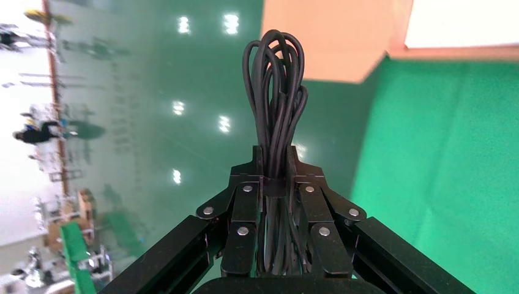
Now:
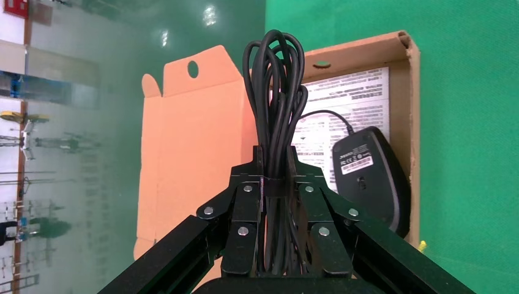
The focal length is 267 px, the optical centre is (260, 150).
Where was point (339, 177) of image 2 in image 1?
out of view
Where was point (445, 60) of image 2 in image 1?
out of view
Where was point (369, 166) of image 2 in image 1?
out of view
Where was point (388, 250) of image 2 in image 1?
on the gripper
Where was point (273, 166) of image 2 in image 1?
moved
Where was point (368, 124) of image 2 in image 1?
out of view
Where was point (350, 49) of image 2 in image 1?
out of view
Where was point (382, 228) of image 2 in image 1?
on the gripper
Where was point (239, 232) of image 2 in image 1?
on the gripper
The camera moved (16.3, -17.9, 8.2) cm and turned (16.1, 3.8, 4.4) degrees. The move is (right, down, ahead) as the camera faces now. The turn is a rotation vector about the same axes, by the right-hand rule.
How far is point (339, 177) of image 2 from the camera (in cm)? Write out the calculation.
Same point in image 1: out of view, so can't triangulate
Estimated depth ≈ 24.7 cm
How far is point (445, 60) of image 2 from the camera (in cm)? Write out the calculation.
Same point in image 1: out of view, so can't triangulate
Estimated depth ≈ 21.3 cm
